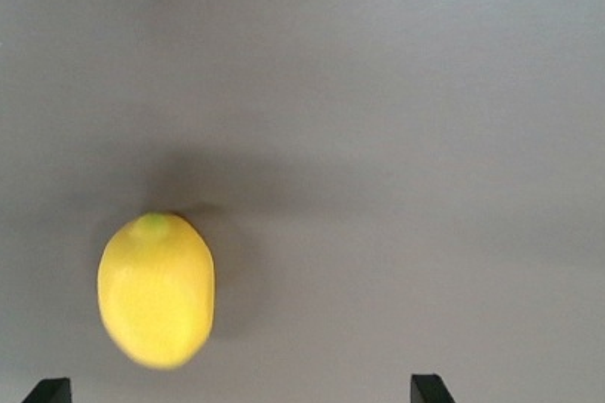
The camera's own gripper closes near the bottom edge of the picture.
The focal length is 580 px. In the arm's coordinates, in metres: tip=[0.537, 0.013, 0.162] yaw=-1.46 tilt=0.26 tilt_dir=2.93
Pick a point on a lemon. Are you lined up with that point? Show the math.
Lemon: pixel (154, 271)
Where the gripper would land: (281, 176)
Error right in the picture ≈ -0.064 m
Error up in the picture ≈ -0.037 m
Picture right, in the arm's axes = (cos(yaw), sin(yaw)) = (cos(-1.46), sin(-1.46)) = (0.111, -0.994)
Picture up, in the arm's axes = (-sin(yaw), cos(yaw)) = (0.994, 0.111)
Move = error right × picture right + error up × picture up = -0.064 × (0.111, -0.994) + (-0.037) × (0.994, 0.111) = (-0.044, 0.060) m
Goal = tip + move = (0.537, 0.013) + (-0.044, 0.060) = (0.493, 0.073) m
Distance to move = √((-0.044)² + 0.060²) = 0.074 m
Lined up (within 0.02 m)? 0.074 ≥ 0.02, so no
